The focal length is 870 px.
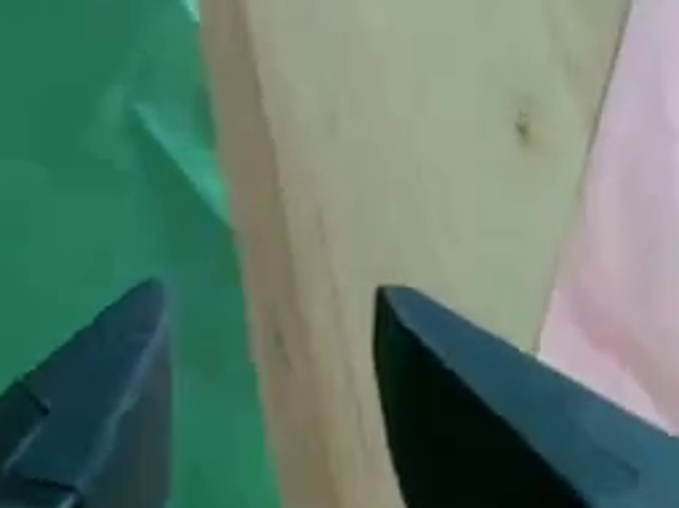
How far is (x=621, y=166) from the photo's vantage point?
28.2cm

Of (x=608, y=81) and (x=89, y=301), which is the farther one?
(x=608, y=81)

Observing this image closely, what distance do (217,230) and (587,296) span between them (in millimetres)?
108

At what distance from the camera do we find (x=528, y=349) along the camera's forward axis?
0.816 ft

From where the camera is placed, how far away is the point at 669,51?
1.001 feet

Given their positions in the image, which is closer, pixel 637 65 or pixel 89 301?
pixel 89 301

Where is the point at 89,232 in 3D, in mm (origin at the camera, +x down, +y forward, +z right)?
(-5, 214, -64)

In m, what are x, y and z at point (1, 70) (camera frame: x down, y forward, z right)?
(-0.049, 0.219, -0.091)

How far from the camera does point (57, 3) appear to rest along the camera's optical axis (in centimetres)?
23.0

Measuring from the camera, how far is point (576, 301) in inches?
10.20

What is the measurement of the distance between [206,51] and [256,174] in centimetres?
4.0

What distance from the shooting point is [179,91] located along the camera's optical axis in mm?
235

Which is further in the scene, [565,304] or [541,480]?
[565,304]

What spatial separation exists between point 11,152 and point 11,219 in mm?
18

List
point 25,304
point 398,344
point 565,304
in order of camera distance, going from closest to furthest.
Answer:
point 398,344
point 25,304
point 565,304

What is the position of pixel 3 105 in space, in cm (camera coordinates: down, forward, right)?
(-3.9, 21.6, -8.9)

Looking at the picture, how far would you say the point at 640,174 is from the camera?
283mm

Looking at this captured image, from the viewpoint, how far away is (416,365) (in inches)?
3.66

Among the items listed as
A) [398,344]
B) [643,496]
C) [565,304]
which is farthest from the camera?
[565,304]

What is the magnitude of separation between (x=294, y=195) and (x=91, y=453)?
0.180 meters

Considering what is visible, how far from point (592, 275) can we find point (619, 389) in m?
0.032

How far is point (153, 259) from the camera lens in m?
0.218

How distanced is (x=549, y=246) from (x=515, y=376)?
18.5 centimetres
